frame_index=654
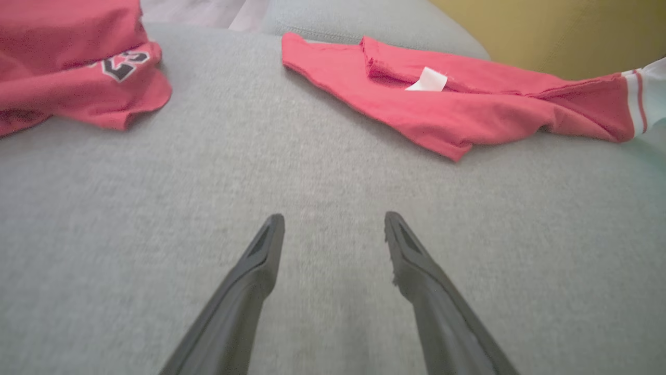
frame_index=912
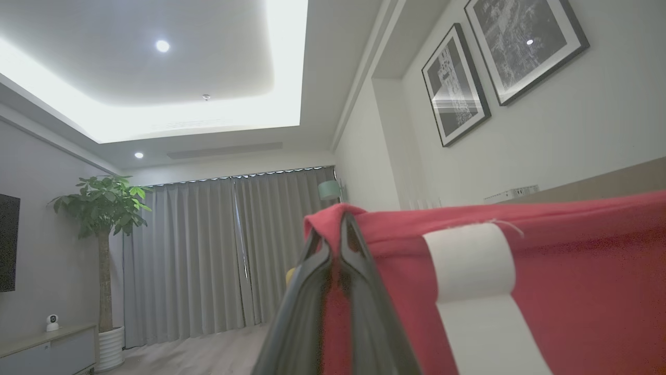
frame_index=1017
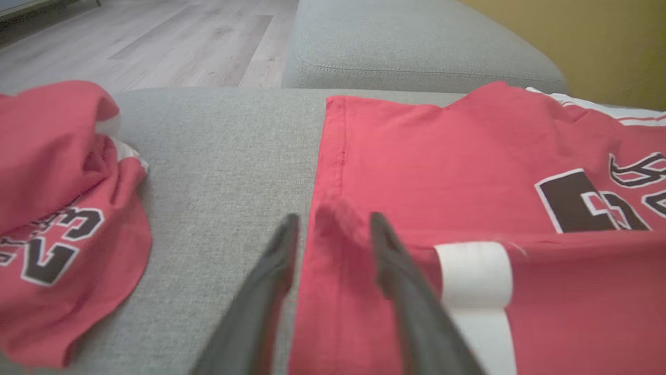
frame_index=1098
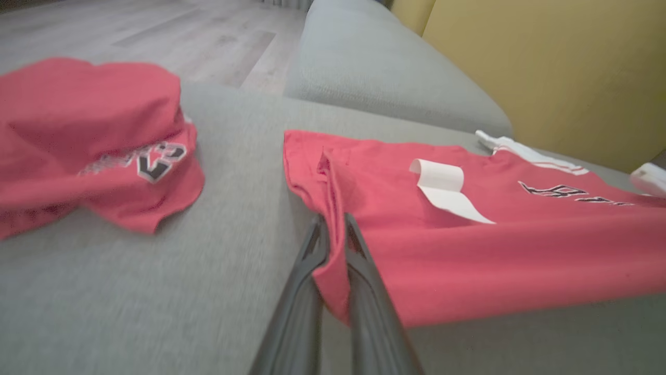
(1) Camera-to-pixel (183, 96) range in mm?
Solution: ~306 mm
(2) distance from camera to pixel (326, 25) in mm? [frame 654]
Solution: ~510 mm
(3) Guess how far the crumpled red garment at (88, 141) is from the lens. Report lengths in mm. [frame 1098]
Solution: ~163 mm
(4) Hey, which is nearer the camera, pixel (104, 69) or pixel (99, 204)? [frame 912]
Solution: pixel (104, 69)
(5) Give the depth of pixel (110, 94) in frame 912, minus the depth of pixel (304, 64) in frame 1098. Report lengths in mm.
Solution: 1745 mm
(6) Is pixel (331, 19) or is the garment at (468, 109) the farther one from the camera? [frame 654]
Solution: pixel (331, 19)
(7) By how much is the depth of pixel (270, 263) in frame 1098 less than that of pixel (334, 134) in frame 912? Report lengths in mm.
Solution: 3366 mm
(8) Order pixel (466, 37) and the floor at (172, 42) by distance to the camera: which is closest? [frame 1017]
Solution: pixel (466, 37)
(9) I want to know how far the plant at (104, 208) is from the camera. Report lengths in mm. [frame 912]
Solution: ~2526 mm
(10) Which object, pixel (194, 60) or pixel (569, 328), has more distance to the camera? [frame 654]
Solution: pixel (194, 60)
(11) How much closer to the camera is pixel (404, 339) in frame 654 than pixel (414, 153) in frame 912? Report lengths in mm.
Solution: 1935 mm
